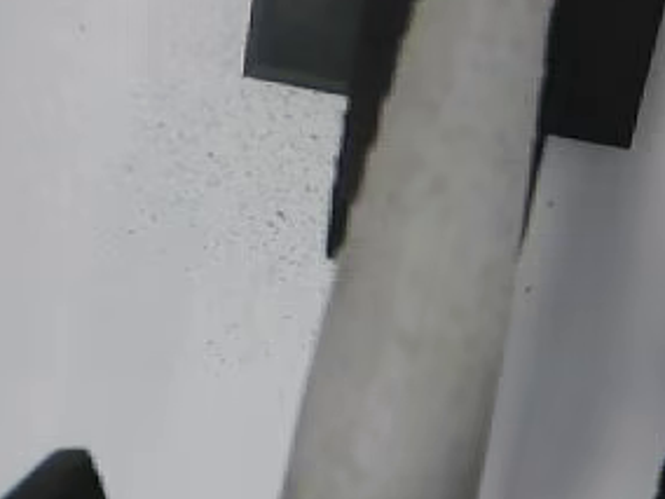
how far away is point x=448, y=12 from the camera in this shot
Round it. 10 cm.
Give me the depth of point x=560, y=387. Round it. 24 cm.
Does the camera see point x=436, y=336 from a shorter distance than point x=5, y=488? Yep.
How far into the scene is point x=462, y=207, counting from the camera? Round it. 9 cm.
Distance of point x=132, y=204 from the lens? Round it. 24 cm.
